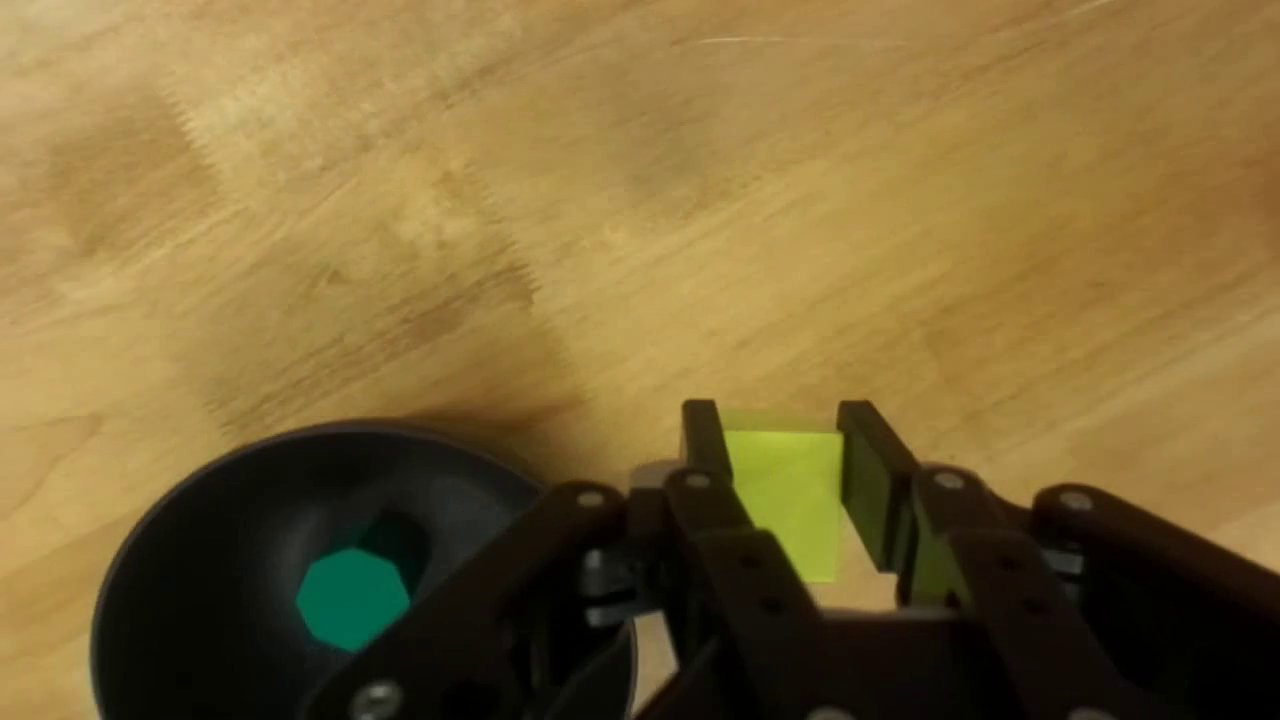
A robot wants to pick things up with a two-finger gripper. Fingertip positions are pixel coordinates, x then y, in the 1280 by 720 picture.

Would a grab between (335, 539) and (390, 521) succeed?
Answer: No

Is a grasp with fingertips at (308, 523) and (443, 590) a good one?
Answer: Yes

